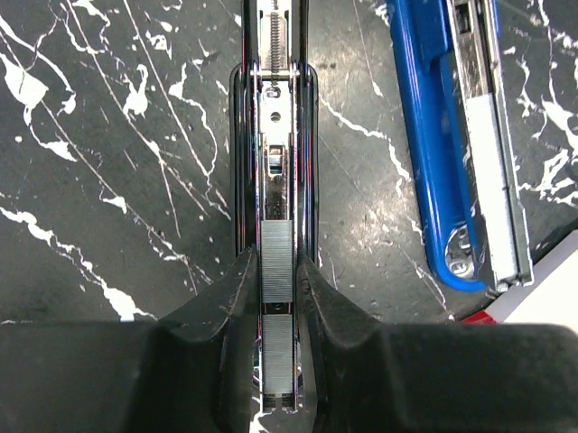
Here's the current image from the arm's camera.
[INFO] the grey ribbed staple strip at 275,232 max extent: 32 mm
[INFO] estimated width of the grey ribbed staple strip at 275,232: 12 mm
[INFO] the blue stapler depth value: 130 mm
